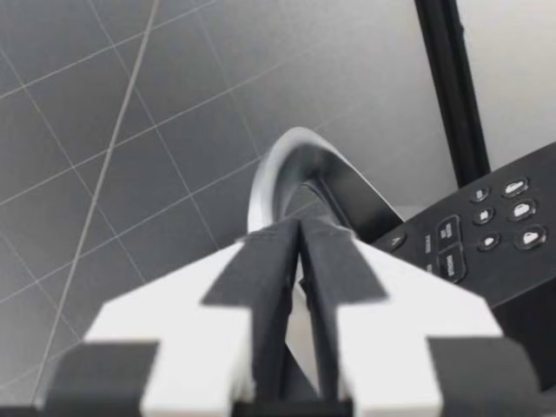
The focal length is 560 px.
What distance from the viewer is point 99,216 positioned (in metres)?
0.308

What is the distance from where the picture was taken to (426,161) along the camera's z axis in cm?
40.6

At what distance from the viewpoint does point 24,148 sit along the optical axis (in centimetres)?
27.8

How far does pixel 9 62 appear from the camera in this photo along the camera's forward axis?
0.864ft

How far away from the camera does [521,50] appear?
39.7cm

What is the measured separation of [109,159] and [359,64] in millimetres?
164

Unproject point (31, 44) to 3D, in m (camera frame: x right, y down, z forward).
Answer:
(-0.126, -0.077, 0.265)

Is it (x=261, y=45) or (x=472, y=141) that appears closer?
(x=261, y=45)

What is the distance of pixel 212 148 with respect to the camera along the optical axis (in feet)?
1.069

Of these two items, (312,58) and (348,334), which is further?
(312,58)

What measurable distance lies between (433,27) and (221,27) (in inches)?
5.64

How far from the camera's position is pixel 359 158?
380 mm

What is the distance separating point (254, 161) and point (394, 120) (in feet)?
0.346

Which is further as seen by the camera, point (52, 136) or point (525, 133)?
point (525, 133)

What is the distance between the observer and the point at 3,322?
302 millimetres

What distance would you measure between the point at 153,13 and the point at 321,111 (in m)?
0.118

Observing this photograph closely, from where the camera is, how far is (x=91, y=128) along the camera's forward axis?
0.950 feet

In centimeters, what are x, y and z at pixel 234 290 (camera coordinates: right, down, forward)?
(-0.8, 1.1, 7.4)

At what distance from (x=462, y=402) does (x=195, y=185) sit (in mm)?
289

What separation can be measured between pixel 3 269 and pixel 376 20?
0.853ft

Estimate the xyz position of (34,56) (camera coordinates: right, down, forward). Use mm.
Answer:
(-126, -72, 268)

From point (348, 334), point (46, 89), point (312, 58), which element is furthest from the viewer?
point (312, 58)

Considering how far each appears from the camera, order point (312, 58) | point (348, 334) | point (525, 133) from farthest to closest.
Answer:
1. point (525, 133)
2. point (312, 58)
3. point (348, 334)
